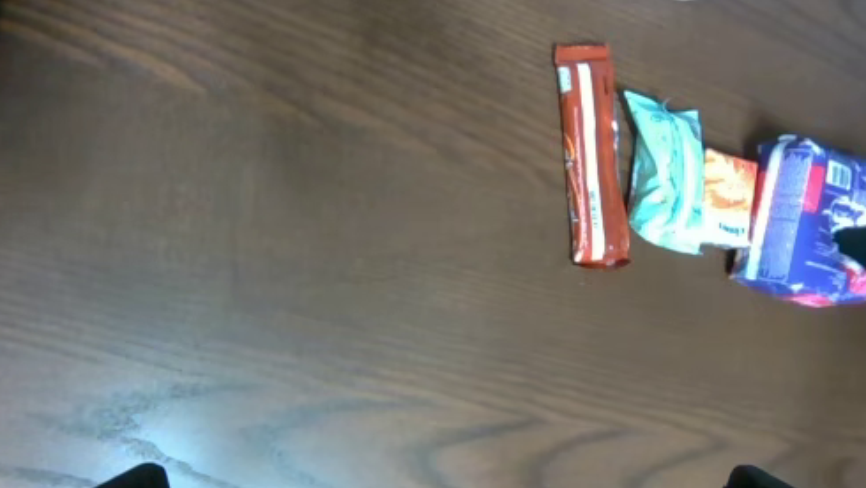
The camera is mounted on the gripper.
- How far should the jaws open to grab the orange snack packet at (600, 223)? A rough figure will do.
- about 4 cm
